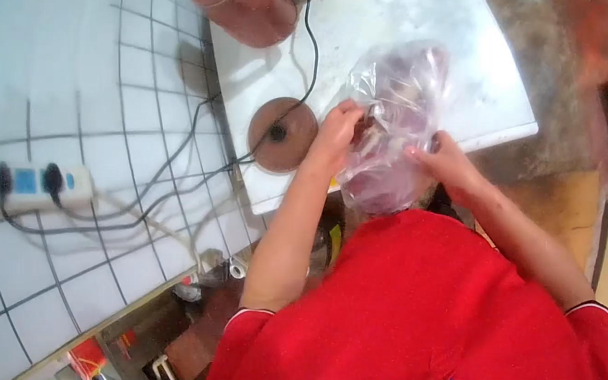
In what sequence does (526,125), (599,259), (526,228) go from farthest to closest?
(599,259) → (526,125) → (526,228)

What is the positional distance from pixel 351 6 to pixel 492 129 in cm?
39.9

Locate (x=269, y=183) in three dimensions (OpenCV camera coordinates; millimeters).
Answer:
(-75, -14, 613)

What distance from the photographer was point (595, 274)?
119.4cm

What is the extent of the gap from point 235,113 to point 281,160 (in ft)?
0.570

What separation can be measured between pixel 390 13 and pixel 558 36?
1.488m

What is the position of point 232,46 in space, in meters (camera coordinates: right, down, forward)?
(-0.185, -0.344, 0.609)

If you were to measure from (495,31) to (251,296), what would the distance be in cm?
69.3

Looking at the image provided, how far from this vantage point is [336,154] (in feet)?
1.418

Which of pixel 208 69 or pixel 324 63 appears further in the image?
pixel 208 69

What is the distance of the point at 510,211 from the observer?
12.78 inches

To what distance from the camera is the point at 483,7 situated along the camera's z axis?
430 mm

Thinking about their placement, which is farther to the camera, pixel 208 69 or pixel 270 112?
pixel 208 69

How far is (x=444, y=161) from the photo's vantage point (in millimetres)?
385

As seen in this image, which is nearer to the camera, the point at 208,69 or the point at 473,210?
the point at 473,210

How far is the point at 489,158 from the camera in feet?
4.096

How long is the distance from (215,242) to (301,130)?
11.69 inches

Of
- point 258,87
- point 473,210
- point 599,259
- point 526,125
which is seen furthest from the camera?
point 599,259

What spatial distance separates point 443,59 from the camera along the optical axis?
40.0 centimetres

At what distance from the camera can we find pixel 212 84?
0.728 metres

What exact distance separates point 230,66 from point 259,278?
488 mm

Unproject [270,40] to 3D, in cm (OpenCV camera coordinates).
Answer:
(-8.9, -34.1, 58.0)

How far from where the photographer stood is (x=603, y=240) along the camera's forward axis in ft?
3.540
